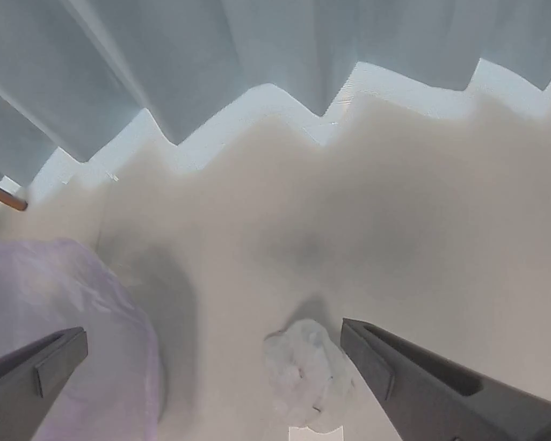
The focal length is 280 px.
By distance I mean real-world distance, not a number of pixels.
Input: How long would a straight line from point (449,247) to point (253,291) be?
Output: About 24 cm.
Input: So how far away from us is point (1,98) in this picture?
Output: About 31 cm.
Input: am i right that point (102,90) is further from camera than point (449,247)
Output: Yep.
Input: Who's closer to the camera, point (117,386) or point (180,372)?
Output: Point (117,386).
Input: Range to point (253,291)?
Output: About 34 cm.
Input: Depth reading at point (247,169)?
Output: About 41 cm.
